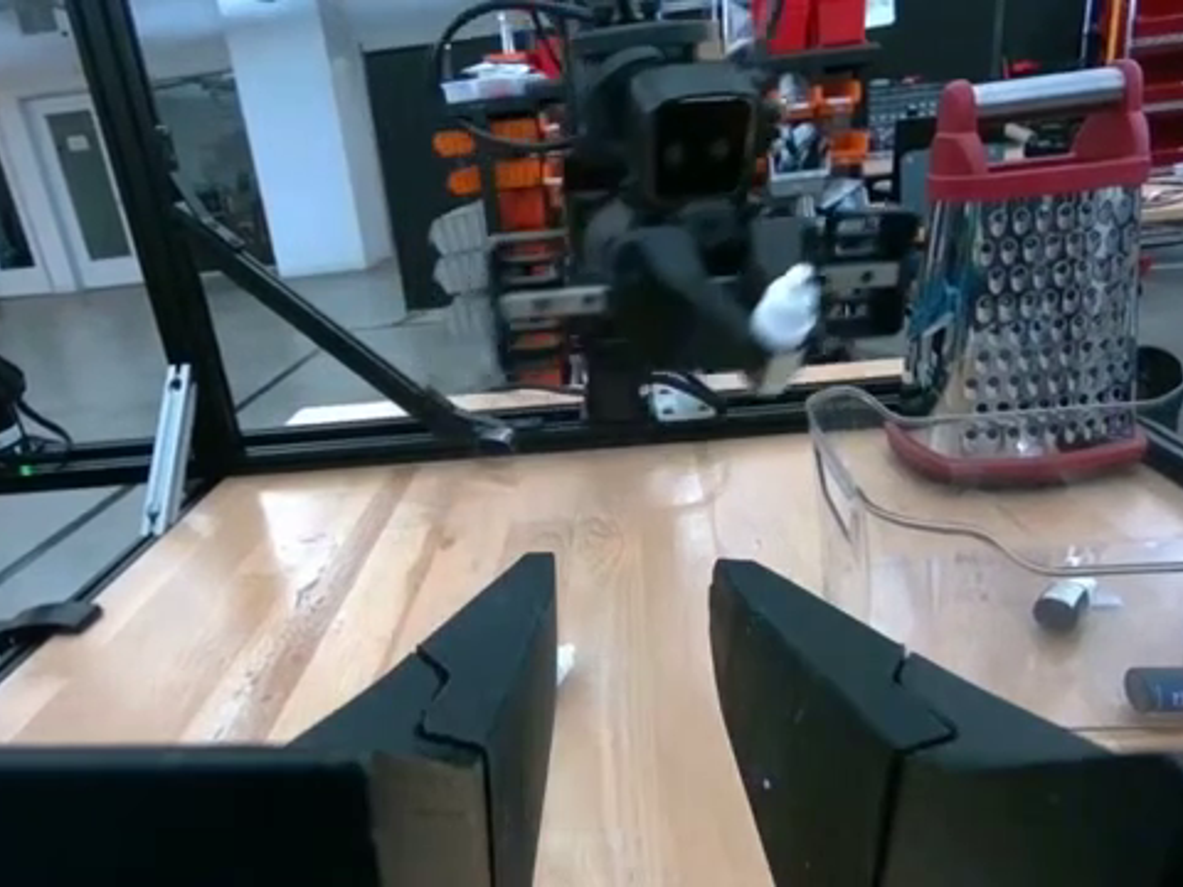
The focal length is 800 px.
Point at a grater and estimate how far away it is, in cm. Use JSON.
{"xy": [1024, 311], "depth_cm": 51.1}
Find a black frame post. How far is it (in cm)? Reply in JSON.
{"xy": [223, 432], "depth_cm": 71.1}
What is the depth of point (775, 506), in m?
0.555
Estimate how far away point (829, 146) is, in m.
2.078
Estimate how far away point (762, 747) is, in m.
0.085
